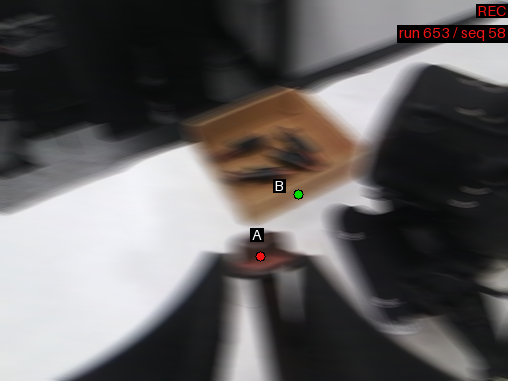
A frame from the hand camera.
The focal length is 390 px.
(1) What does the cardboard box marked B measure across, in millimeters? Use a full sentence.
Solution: The cardboard box marked B is approximately 165 mm in width.
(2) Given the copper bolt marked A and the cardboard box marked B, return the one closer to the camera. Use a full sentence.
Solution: Of the two, the copper bolt marked A and the cardboard box marked B, the one nearest the camera is the copper bolt.
